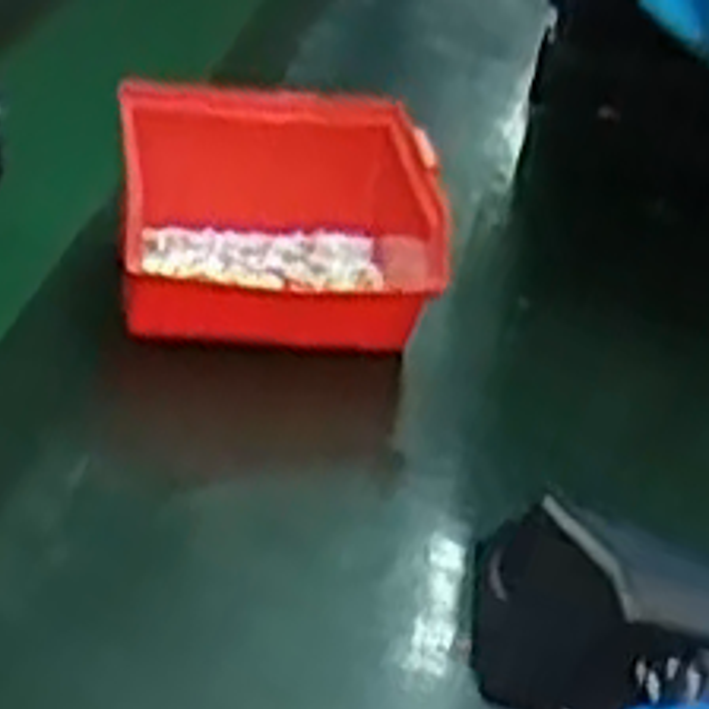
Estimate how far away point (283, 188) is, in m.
0.70
